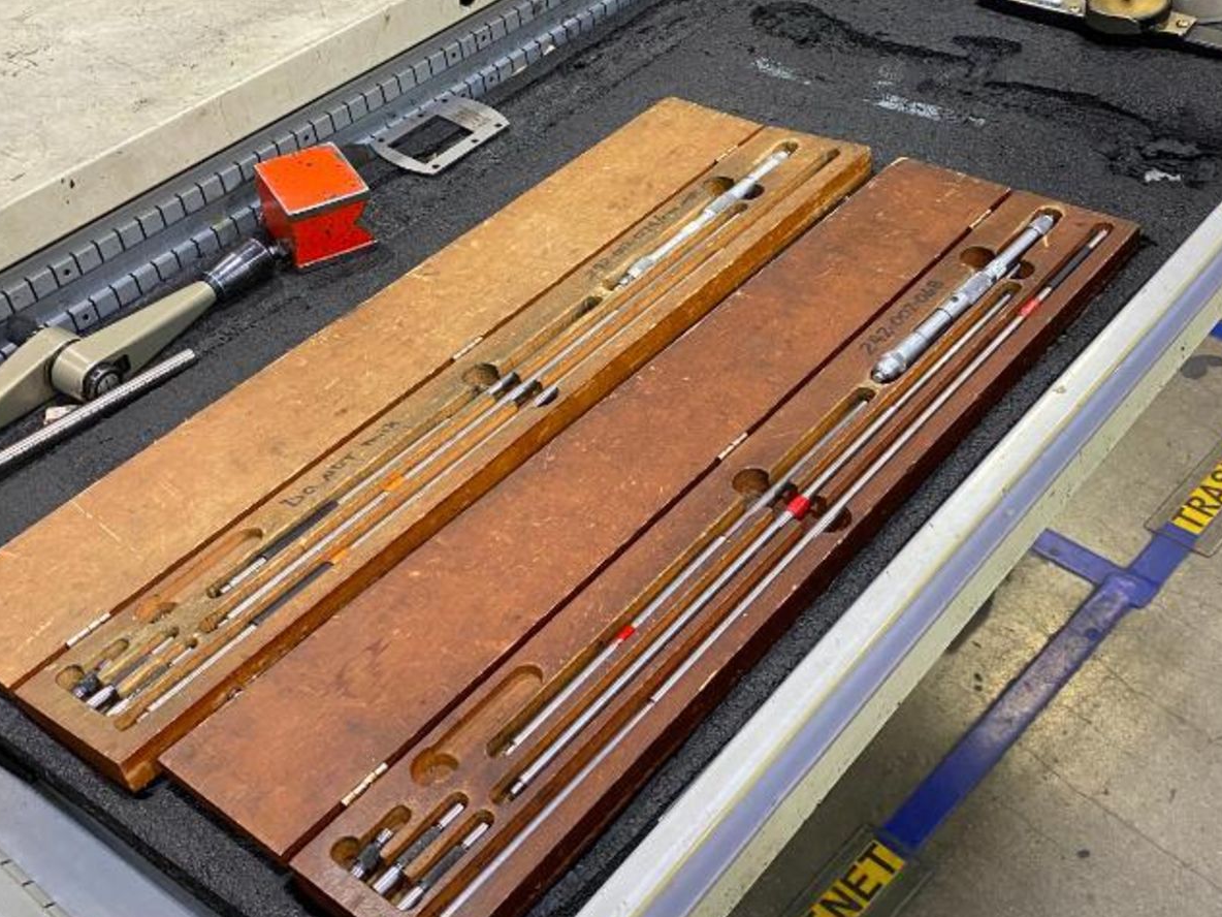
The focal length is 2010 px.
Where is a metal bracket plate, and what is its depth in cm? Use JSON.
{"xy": [455, 150], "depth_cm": 152.7}
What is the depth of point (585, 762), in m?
1.09
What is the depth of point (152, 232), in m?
1.40
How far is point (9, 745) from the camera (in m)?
1.13
